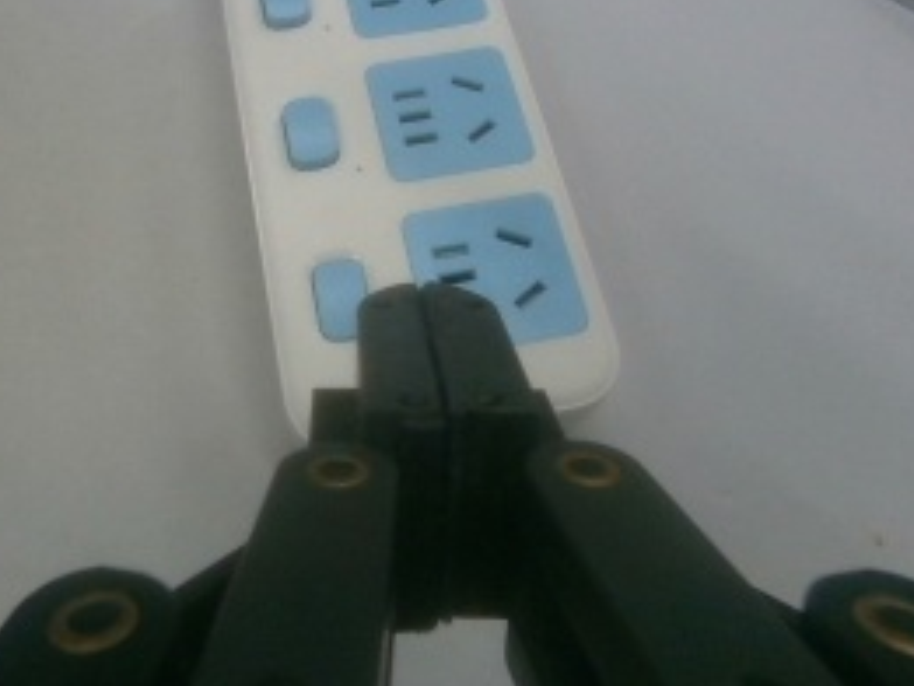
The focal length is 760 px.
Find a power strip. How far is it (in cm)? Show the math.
Position in the image: (407, 187)
Opposite edges: (251, 164), (542, 120)
Apparent size = √((542 - 251)² + (164 - 120)²) = 294 px
Real size ≈ 6.9 cm
Depth = focal length · real size / apparent size = 760 · 6.9 / 294 = 17.8 cm
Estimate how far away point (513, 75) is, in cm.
18.3
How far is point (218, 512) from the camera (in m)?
0.173
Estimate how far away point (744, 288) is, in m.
0.193
